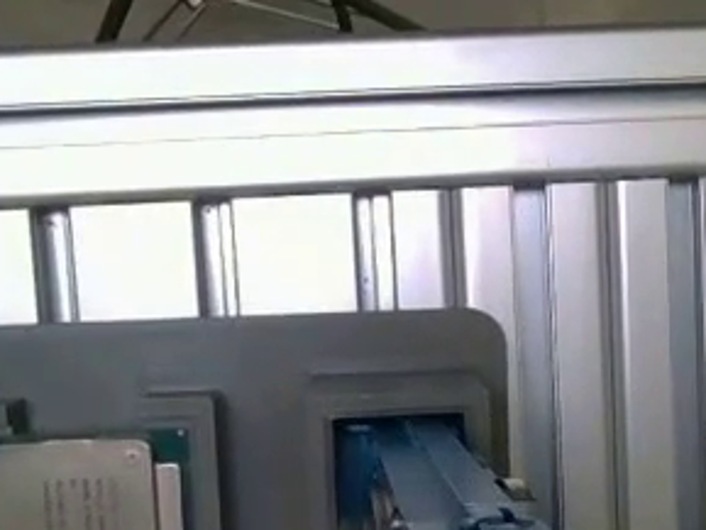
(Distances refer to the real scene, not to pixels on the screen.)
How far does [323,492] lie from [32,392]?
0.249 ft

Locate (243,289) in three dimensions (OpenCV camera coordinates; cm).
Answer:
(-2.8, 0.7, 25.4)

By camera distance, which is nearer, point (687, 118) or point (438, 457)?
point (438, 457)

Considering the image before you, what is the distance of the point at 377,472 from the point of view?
207 mm

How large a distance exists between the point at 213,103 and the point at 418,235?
6.2cm

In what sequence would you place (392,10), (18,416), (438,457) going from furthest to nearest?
(392,10) > (18,416) > (438,457)

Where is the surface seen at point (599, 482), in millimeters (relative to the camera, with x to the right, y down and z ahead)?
(66, 58, 251)

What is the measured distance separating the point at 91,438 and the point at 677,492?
0.152 m

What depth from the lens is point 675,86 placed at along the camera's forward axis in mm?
258

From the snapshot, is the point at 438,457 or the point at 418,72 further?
the point at 418,72

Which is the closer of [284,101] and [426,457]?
[426,457]

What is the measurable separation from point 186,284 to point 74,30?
93.4 centimetres

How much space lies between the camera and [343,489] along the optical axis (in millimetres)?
235

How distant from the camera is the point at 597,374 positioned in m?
0.253

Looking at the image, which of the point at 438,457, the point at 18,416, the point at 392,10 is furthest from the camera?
the point at 392,10

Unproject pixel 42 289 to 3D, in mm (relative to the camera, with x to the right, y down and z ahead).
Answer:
(-78, 7, 253)

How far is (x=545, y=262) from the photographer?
10.08 inches

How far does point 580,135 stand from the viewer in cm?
25.6

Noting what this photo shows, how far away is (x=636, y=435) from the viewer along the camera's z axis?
0.252 m

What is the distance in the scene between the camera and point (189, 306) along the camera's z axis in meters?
0.252

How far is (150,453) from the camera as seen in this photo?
0.764ft

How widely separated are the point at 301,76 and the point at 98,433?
103 millimetres
